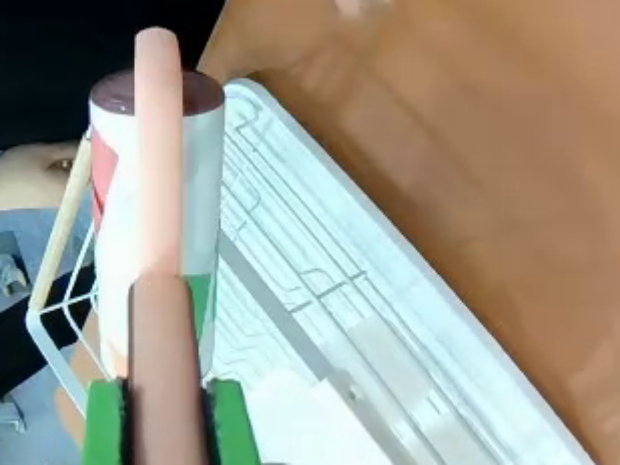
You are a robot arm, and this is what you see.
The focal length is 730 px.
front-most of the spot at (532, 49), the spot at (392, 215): the spot at (532, 49)
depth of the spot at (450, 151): 47.0 cm
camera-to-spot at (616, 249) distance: 41.2 cm
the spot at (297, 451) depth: 44.2 cm
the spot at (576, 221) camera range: 42.5 cm
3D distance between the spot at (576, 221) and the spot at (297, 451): 22.2 cm
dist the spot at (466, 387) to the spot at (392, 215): 13.3 cm
